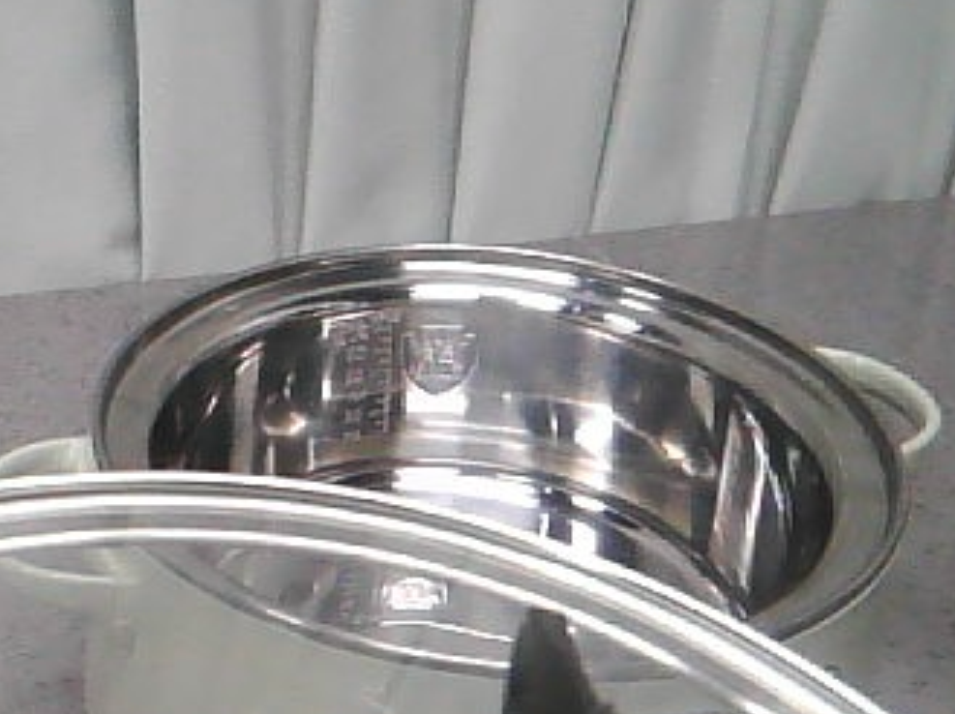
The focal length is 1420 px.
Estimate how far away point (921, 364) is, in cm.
74.7
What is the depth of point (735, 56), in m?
0.846
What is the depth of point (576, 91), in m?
0.824
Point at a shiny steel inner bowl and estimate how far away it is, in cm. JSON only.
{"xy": [573, 401], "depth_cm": 51.8}
